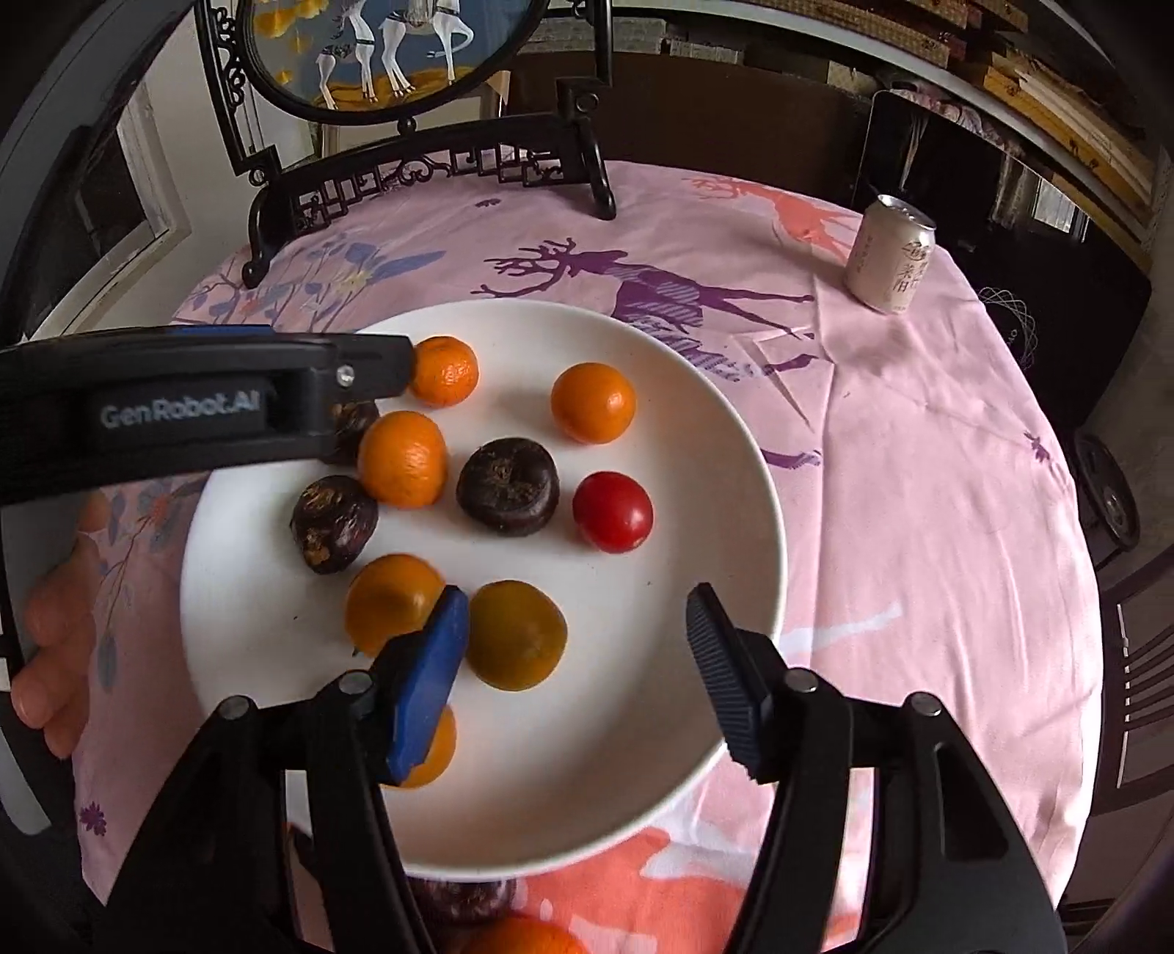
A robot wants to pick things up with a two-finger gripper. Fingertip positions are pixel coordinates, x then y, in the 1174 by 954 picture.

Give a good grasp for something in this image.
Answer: [[297, 562], [460, 449]]

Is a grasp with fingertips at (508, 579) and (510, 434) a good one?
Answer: Yes

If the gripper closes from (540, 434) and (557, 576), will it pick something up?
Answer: No

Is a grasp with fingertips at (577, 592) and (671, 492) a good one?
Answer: Yes

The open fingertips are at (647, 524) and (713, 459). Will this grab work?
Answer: No

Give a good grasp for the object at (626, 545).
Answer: [[553, 578], [660, 480]]

